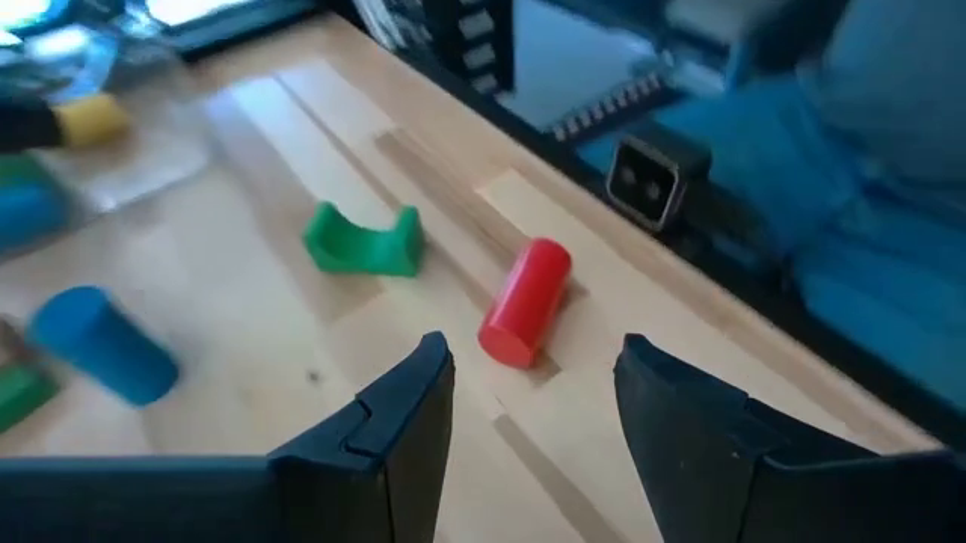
Does the blue cylinder seen at (82, 329) surpass 6.7 centimetres in width? Answer yes or no. no
